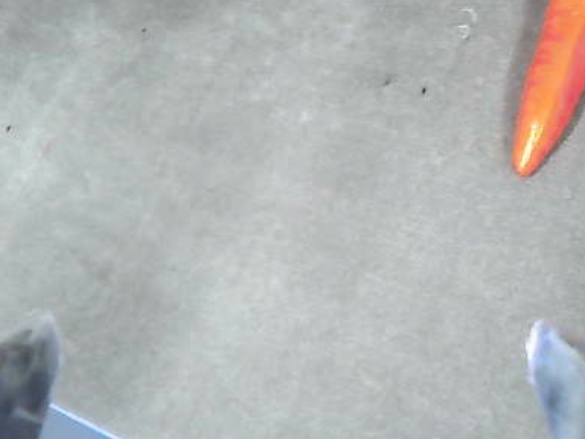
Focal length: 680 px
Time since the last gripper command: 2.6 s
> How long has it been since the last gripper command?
2.6 seconds
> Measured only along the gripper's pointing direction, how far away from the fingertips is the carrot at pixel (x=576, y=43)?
Roughly 25.7 centimeters.
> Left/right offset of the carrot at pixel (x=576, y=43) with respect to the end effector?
Approximately 14.7 centimeters to the right.
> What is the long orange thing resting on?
A flat grey surface.
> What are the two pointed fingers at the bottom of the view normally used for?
They are normally used for grasping and picking things up.
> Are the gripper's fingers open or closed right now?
The gripper's fingers are wide open.
